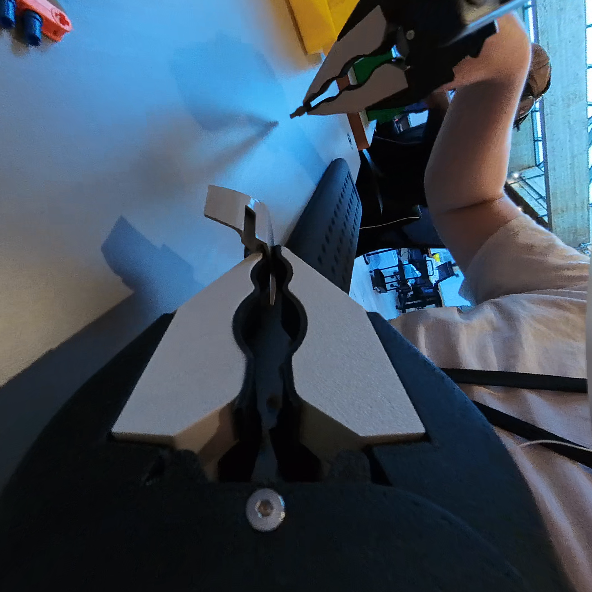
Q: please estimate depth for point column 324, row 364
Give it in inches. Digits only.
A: 3.2
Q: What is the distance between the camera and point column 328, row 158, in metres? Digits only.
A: 0.495
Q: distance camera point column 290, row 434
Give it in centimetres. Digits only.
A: 17.8
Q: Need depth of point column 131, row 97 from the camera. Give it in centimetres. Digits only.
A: 14.7
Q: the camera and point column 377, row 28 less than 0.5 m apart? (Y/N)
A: Y.
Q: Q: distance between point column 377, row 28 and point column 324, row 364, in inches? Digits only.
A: 11.7
